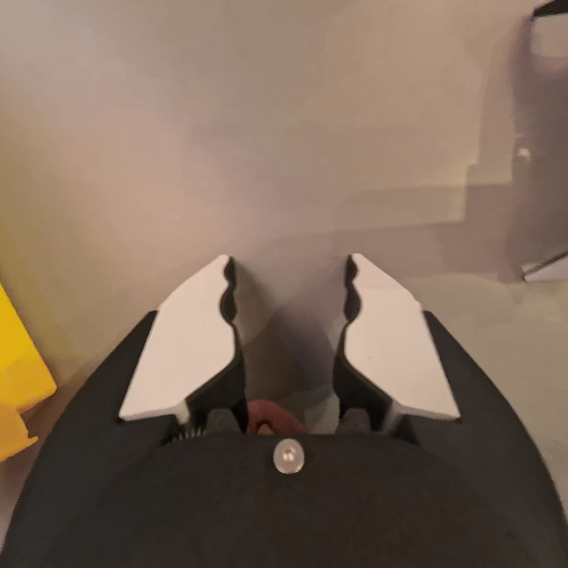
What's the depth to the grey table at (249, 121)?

0.149 m

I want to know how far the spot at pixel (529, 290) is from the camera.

0.138 m

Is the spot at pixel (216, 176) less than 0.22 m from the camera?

Yes

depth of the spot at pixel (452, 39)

0.145 m

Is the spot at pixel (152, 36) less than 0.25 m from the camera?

Yes

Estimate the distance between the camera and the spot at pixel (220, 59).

0.151 m

